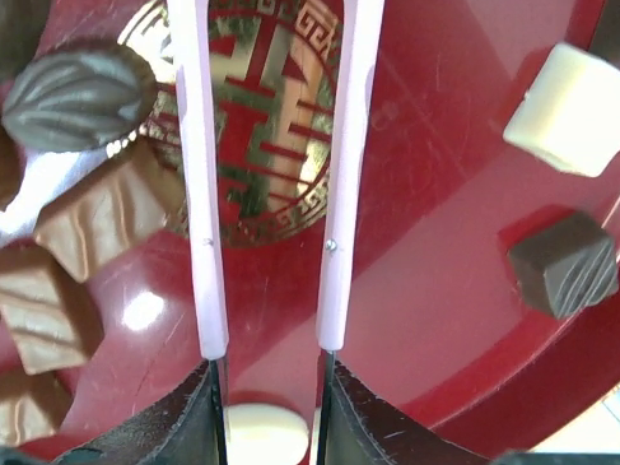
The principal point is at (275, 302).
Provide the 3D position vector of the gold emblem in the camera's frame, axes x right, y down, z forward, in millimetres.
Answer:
(0, -64, 122)
